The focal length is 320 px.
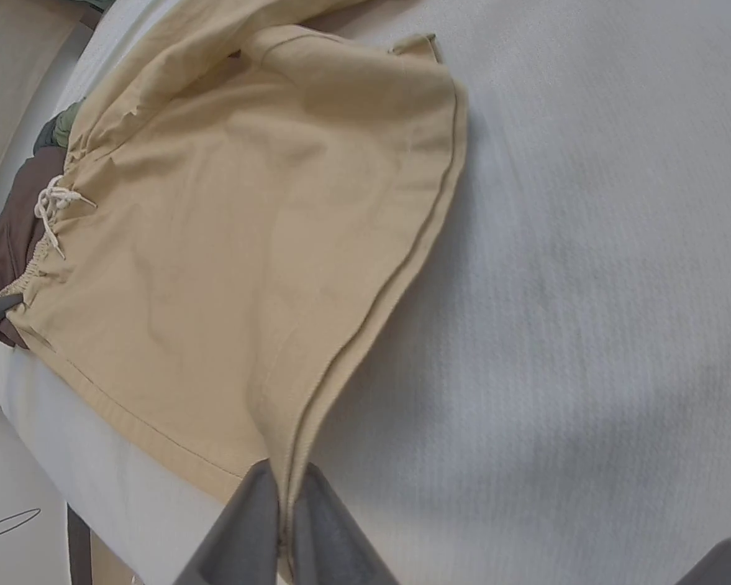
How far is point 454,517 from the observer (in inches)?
3.90

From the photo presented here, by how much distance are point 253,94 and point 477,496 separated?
21.7 cm

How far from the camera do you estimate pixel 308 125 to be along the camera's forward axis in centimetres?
14.5

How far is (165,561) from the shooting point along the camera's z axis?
0.444 ft

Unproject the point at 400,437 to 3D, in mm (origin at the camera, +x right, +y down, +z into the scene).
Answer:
(14, 52, 113)

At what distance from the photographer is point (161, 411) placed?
142 mm

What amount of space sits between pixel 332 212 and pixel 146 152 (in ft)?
0.57

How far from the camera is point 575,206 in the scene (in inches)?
4.18

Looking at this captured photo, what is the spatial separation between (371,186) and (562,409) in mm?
102

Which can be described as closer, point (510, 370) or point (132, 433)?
point (510, 370)

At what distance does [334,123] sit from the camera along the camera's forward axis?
14.0 cm

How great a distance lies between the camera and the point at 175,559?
5.25 inches

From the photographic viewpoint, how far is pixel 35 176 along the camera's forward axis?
33.1 cm

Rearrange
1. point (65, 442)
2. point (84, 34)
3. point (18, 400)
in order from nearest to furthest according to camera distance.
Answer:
point (65, 442), point (18, 400), point (84, 34)

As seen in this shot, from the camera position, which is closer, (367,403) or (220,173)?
(367,403)

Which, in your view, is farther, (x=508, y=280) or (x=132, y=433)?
(x=132, y=433)

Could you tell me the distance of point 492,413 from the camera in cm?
10.4

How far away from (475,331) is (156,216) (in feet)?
0.64

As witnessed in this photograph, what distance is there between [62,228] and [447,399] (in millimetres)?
370

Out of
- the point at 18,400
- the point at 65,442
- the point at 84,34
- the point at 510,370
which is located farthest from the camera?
the point at 84,34

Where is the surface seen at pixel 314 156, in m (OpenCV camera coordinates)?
(-0.021, -0.062, 0.139)

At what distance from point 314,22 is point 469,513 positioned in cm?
26.5

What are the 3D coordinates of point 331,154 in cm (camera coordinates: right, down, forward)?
(-1.3, -6.0, 13.5)
